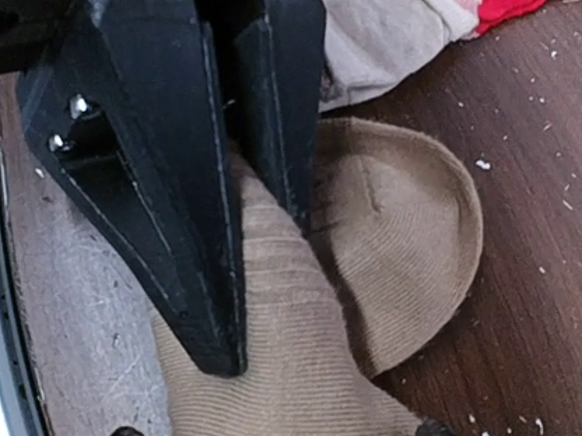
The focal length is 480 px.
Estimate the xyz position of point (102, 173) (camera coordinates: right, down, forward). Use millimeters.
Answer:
(-45, -10, 108)

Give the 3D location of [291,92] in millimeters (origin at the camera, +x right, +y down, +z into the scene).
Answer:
(0, -25, 94)

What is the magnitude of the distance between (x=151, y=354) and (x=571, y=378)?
12.6 cm

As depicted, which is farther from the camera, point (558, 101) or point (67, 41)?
point (558, 101)

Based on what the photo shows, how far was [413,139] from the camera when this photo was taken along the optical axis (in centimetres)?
12.7

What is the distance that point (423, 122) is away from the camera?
15.4 centimetres

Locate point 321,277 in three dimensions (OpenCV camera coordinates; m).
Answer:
(0.006, 0.012, 0.094)

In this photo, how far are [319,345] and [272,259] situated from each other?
0.063 feet

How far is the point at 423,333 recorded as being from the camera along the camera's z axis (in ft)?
0.374

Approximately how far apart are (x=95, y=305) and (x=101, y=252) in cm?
1.6

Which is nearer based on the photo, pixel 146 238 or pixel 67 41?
pixel 67 41

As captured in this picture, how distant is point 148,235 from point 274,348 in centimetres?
4.0

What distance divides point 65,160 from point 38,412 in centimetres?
7.8

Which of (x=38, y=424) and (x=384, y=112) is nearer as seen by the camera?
(x=38, y=424)

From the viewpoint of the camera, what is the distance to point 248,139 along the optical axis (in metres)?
0.096

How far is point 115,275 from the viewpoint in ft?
0.437

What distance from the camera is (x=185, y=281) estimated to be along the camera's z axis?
0.090 m

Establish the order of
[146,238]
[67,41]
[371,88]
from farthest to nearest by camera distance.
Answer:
[371,88], [146,238], [67,41]

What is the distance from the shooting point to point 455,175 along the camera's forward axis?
0.127 meters

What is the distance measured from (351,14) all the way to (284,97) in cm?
8.1

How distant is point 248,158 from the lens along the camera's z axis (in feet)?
0.319

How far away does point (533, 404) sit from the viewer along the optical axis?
4.82 inches

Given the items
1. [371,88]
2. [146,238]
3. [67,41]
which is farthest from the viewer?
[371,88]
